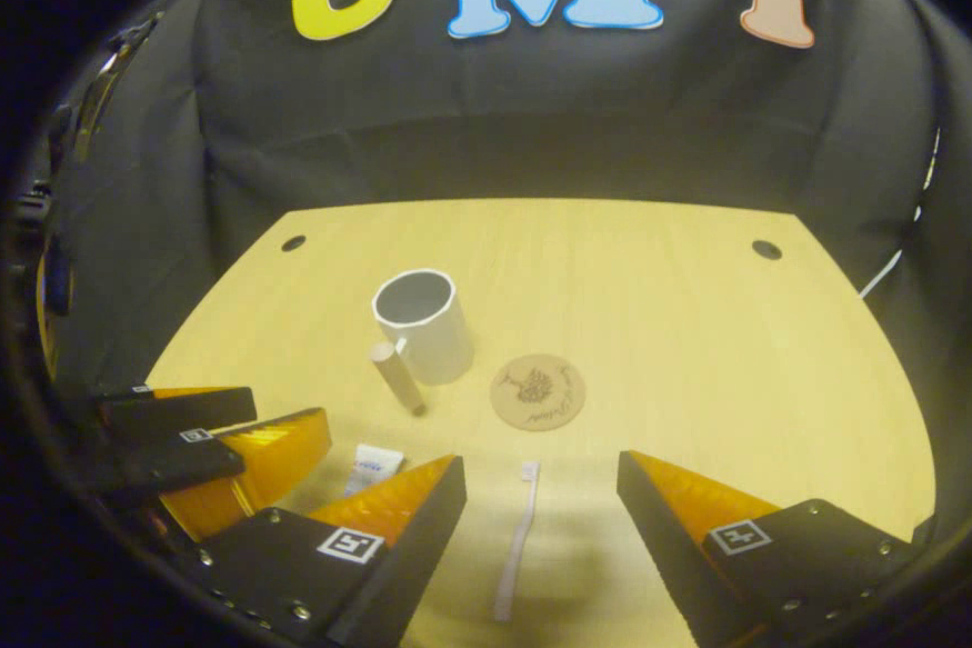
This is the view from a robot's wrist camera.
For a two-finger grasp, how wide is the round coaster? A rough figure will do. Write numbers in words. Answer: eight centimetres
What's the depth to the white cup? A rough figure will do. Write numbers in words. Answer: thirty-two centimetres
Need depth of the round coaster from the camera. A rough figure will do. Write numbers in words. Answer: thirty centimetres
